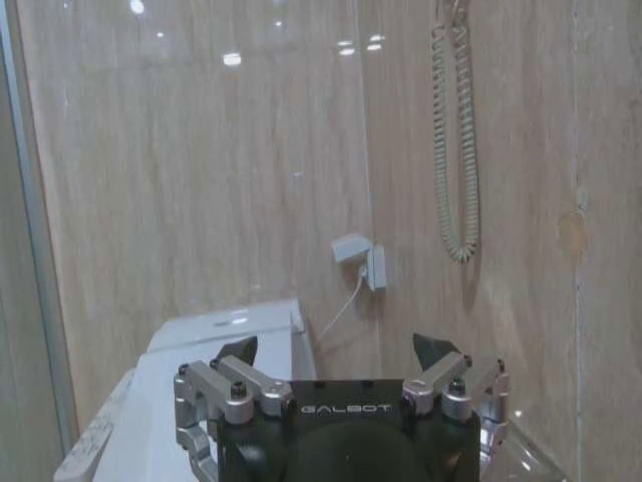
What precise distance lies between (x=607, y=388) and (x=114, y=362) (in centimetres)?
122.9

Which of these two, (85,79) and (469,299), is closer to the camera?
(469,299)

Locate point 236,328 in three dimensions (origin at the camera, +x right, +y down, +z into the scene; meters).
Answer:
(-0.224, 0.157, 0.829)

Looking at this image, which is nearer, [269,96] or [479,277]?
[479,277]

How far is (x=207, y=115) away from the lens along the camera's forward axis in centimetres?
107.2

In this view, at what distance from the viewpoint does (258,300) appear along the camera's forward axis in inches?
43.27

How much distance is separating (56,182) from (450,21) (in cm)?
119.2

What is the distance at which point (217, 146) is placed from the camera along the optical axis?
1.078m

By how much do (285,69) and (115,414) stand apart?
2.901 feet

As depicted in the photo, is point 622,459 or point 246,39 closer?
point 622,459

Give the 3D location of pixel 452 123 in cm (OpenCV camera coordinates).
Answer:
(20.9, -15.0, 52.1)

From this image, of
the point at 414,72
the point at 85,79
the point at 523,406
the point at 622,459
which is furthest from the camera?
the point at 85,79

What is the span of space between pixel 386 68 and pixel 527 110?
55.3 cm

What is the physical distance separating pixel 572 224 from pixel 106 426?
88.1 centimetres

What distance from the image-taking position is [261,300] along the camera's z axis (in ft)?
3.607

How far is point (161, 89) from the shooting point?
41.55 inches

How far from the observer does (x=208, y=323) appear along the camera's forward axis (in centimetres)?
88.2

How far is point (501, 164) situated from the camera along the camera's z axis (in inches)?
16.10

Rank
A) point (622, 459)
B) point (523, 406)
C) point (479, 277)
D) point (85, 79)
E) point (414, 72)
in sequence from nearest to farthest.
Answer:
point (622, 459), point (523, 406), point (479, 277), point (414, 72), point (85, 79)

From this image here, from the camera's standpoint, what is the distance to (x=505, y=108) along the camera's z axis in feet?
1.304

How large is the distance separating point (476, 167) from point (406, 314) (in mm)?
463

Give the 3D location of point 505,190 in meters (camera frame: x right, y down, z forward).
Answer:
(0.228, -0.053, 0.404)

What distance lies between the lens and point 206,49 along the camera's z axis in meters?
1.062
